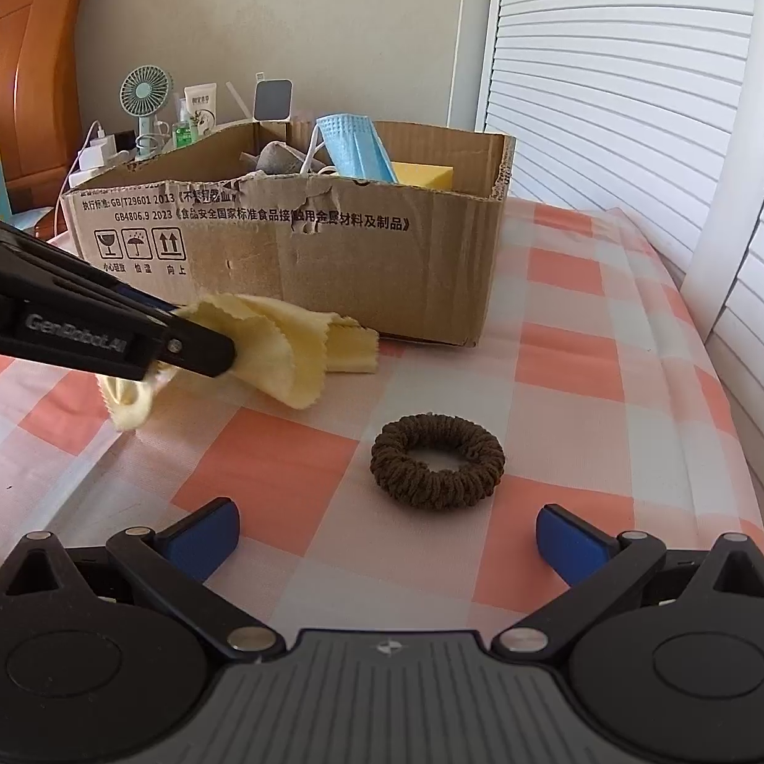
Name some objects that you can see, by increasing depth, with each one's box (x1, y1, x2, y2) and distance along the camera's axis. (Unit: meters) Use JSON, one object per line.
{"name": "brown hair tie", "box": [371, 413, 505, 510], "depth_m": 0.152}
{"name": "blue face mask", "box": [306, 114, 397, 183], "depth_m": 0.195}
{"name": "cardboard box", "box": [62, 122, 514, 346], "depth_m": 0.204}
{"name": "yellow sponge", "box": [392, 162, 453, 191], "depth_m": 0.291}
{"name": "white tube", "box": [184, 83, 217, 139], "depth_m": 0.582}
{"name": "white power adapter", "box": [68, 126, 118, 188], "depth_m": 0.627}
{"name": "green bottle", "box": [173, 98, 195, 150], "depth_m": 0.660}

